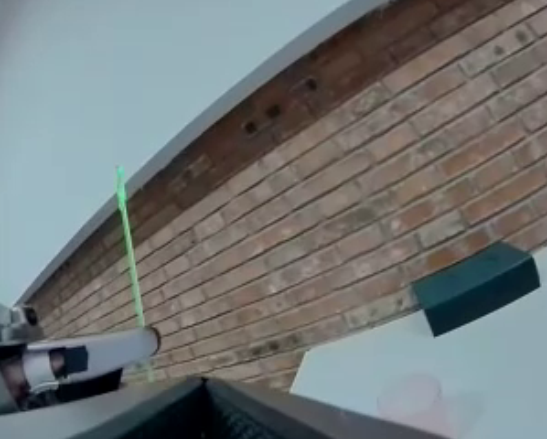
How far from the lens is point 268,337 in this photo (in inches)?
31.23

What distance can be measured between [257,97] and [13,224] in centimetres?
129.1

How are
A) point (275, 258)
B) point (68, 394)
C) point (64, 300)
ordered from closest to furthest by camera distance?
point (68, 394) < point (275, 258) < point (64, 300)

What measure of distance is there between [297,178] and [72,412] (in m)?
0.705

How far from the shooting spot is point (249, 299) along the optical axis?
800 mm

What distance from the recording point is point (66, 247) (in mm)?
883

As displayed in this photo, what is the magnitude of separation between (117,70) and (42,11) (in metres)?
0.691

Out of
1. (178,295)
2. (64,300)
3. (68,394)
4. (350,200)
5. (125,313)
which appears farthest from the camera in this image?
(64,300)

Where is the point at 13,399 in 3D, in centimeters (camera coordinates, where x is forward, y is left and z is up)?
(11.2, 17.2, -12.4)

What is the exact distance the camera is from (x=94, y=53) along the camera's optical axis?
28.47 inches

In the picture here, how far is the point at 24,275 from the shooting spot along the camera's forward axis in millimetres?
999

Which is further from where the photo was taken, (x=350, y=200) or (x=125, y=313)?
(x=125, y=313)

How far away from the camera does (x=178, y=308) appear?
0.885 metres

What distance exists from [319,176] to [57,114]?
947 mm

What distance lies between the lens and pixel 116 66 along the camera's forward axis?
70.2 cm

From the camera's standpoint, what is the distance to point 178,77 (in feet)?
2.123

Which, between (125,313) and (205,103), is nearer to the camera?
(205,103)

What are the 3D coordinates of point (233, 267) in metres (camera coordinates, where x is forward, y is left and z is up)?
(0.809, 0.117, -0.144)

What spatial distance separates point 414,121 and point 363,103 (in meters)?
0.127

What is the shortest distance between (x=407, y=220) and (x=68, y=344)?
2.288 feet

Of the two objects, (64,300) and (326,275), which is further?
(64,300)

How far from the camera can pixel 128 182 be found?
740 millimetres

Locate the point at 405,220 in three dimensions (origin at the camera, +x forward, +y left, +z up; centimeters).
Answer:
(66.3, -31.7, 0.1)
